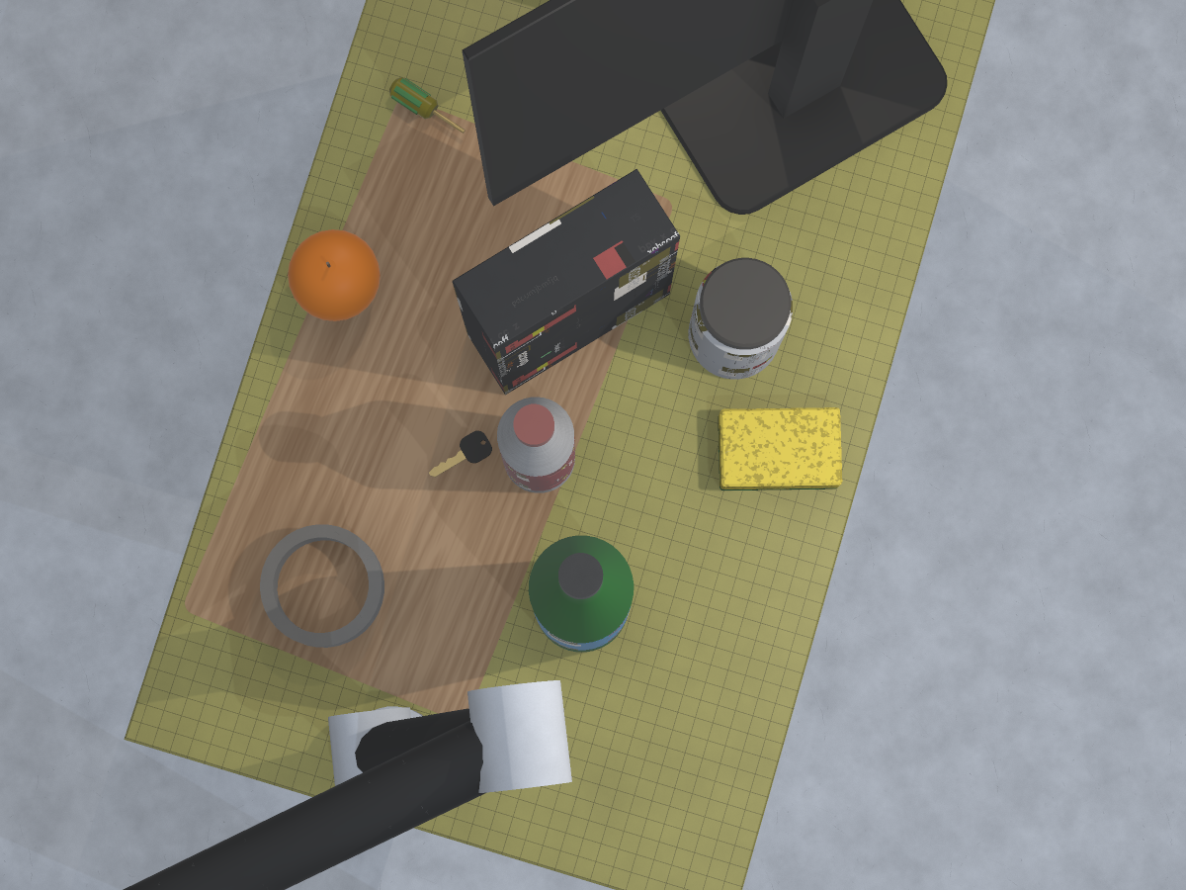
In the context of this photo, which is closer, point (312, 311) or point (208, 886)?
point (208, 886)

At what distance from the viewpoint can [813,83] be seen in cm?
172.4

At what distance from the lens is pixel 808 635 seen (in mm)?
1731

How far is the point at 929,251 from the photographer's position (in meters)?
2.680

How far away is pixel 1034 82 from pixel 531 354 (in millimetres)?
1274

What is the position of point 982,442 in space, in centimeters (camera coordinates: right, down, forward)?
(47.9, -0.3, 264.7)

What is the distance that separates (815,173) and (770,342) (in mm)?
201

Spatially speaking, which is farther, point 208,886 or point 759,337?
point 759,337

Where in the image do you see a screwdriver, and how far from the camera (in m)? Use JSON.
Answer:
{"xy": [417, 100], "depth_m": 1.772}

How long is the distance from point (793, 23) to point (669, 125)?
21.5cm

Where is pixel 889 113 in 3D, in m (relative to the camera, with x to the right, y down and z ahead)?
(0.246, -0.274, 1.782)

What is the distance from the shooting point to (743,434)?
172.4 centimetres

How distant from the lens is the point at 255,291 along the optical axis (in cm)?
267.1

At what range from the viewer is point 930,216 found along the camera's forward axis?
1780 millimetres

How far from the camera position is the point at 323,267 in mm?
1703

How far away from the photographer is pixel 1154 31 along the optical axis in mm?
2720

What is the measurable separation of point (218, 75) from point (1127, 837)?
1.456m

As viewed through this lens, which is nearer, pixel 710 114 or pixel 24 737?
pixel 710 114
